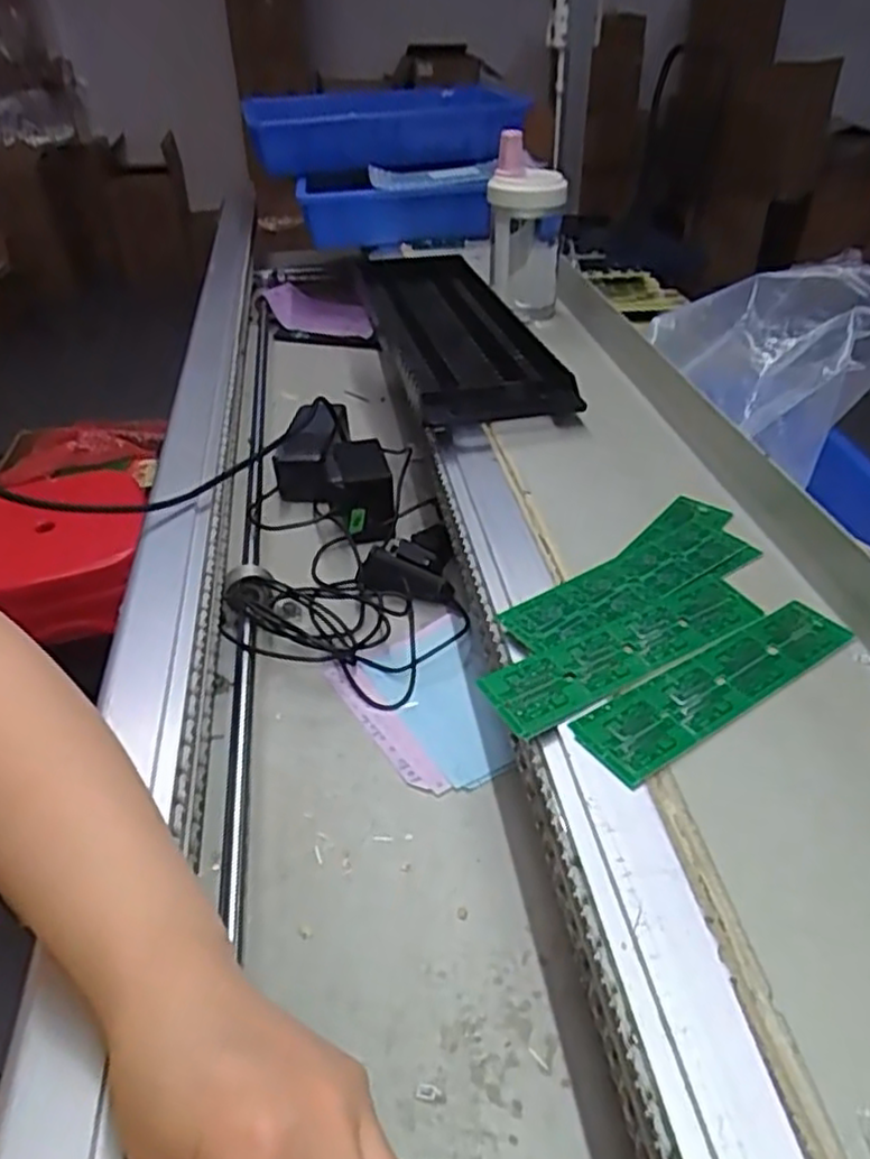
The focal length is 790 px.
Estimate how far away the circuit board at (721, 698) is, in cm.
43.3
